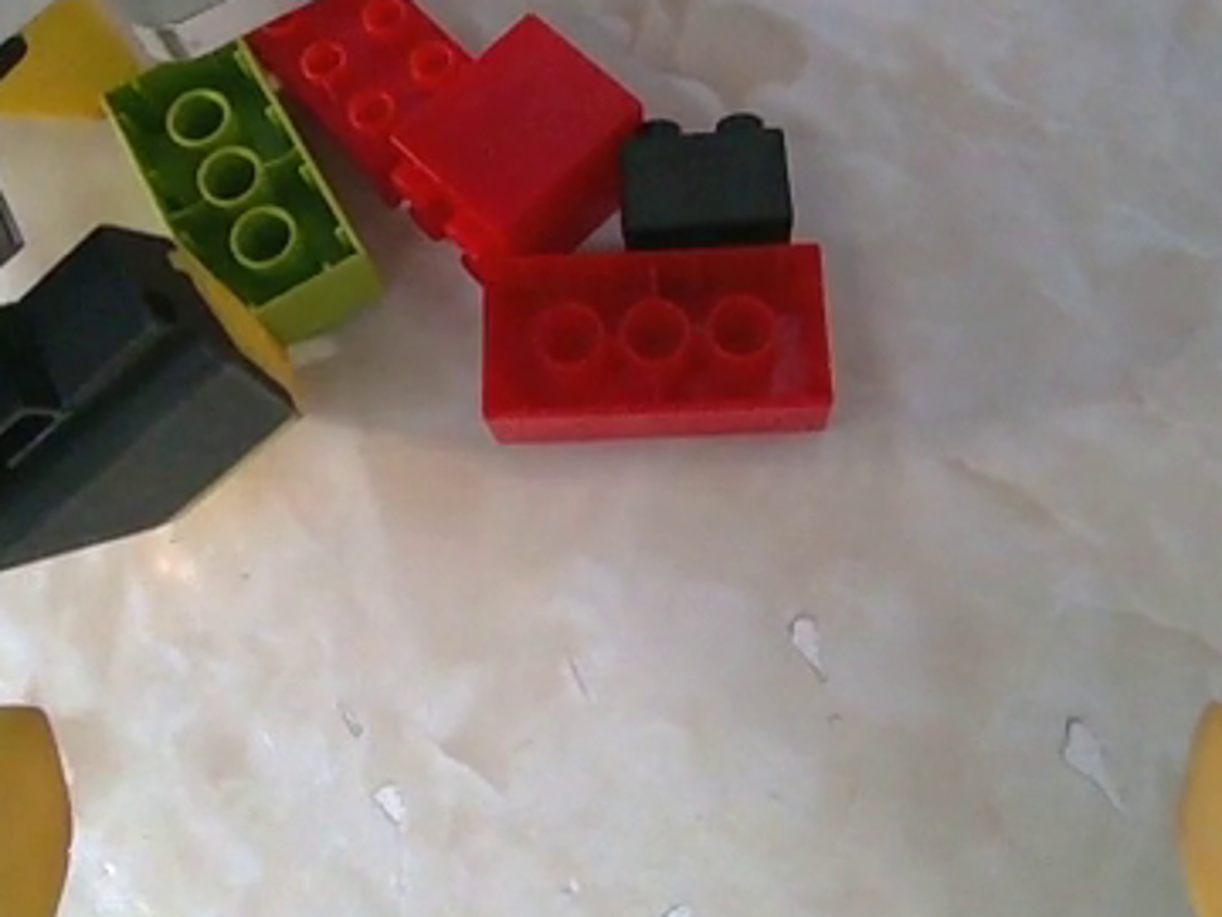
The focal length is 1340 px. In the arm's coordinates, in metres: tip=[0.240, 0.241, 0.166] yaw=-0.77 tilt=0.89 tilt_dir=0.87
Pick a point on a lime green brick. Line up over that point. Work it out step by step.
Lime green brick: pixel (235, 185)
Spot straight below the gripper: (697, 841)
Error right in the picture ≈ -0.089 m
Error up in the picture ≈ 0.124 m
Picture right, in the arm's axes = (cos(yaw), sin(yaw)) = (cos(-0.77), sin(-0.77)) = (0.718, -0.696)
Picture up, in the arm's axes = (-sin(yaw), cos(yaw)) = (0.696, 0.718)
Move = error right × picture right + error up × picture up = -0.089 × (0.718, -0.696) + 0.124 × (0.696, 0.718) = (0.022, 0.151) m
Target = tip + move = (0.240, 0.241) + (0.022, 0.151) = (0.262, 0.392) m
Length of the move = √(0.022² + 0.151²) = 0.153 m
Lined up before the move (within 0.02 m)? 0.153 ≥ 0.02, so no
